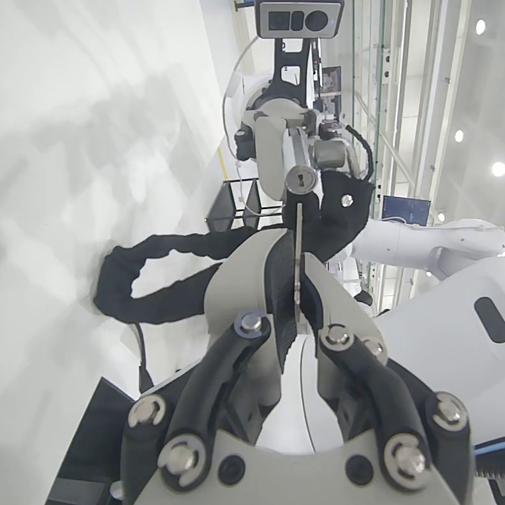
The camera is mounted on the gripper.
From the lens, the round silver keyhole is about 16.4 cm away.
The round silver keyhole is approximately 1.7 cm in width.
